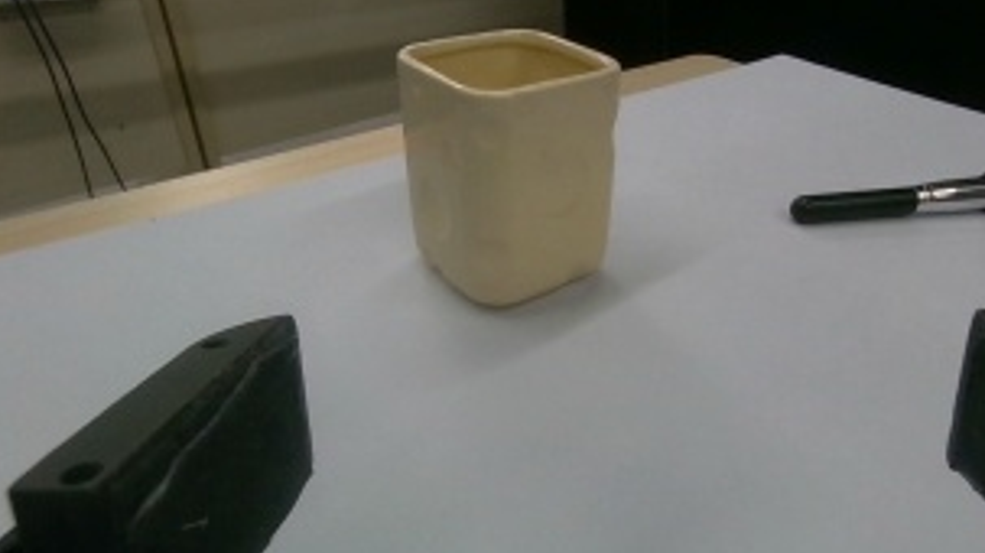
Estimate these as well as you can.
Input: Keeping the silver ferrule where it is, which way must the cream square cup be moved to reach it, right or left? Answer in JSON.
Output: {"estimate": "right"}
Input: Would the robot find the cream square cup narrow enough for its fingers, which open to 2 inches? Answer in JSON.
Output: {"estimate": false}
